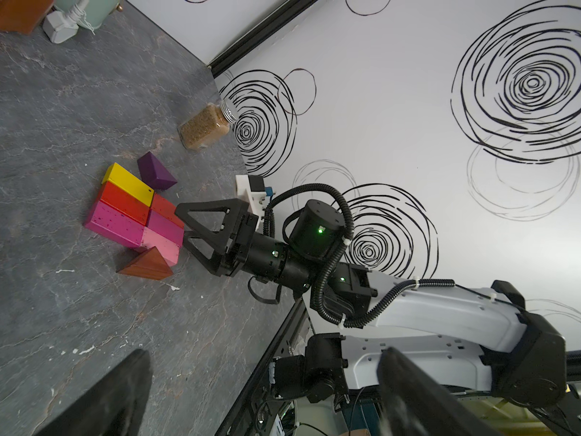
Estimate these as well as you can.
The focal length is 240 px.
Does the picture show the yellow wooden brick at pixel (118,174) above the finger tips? Yes
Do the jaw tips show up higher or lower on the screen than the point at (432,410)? Higher
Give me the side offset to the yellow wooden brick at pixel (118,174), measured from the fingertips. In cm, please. 18.3 cm left
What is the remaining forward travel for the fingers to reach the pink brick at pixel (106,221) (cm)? 18.1 cm
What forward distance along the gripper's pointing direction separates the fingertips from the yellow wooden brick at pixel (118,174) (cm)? 23.9 cm
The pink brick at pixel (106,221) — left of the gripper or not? Yes
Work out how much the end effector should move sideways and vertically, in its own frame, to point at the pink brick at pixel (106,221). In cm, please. 17.4 cm left / 3.6 cm down
